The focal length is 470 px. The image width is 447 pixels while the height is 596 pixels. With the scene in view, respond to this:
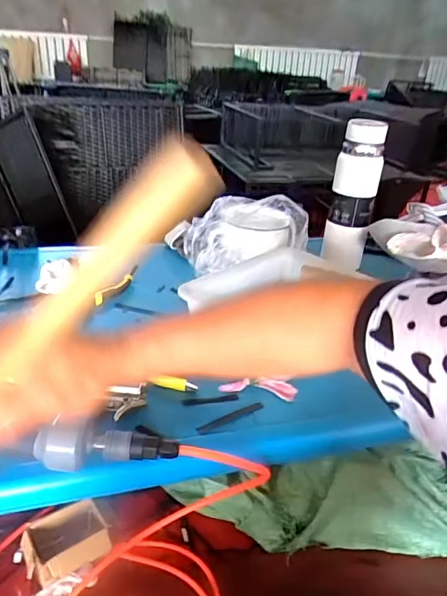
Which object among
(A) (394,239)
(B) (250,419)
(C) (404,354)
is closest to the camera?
(C) (404,354)

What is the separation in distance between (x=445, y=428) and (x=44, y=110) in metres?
1.918

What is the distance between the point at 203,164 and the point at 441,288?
196.3 centimetres

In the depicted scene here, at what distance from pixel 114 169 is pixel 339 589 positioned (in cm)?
174.7

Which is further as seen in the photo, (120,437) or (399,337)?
(120,437)

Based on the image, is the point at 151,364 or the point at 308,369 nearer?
the point at 151,364

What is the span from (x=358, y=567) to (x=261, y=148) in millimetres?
1870

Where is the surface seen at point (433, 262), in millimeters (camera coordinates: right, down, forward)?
(341, -58, 757)

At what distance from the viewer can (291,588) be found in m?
0.812

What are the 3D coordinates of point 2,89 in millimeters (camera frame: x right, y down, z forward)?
(-908, -856, 1914)

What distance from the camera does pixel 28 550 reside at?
2.664ft

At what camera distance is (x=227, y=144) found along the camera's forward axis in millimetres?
2162

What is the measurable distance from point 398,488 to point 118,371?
81.5 centimetres

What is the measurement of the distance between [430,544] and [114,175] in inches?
69.06

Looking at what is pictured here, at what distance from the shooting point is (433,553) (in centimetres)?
91.4

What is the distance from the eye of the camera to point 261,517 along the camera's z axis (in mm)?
933

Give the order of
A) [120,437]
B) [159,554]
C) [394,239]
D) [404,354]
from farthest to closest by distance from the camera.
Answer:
[159,554], [394,239], [120,437], [404,354]

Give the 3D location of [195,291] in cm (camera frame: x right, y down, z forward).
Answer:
(-4.1, -1.0, 67.4)

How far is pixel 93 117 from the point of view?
6.341 ft

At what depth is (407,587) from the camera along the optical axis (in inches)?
33.89

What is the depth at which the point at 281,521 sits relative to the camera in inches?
36.80

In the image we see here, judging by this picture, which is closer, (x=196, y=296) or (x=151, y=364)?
(x=151, y=364)

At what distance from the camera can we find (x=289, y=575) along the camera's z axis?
0.839m
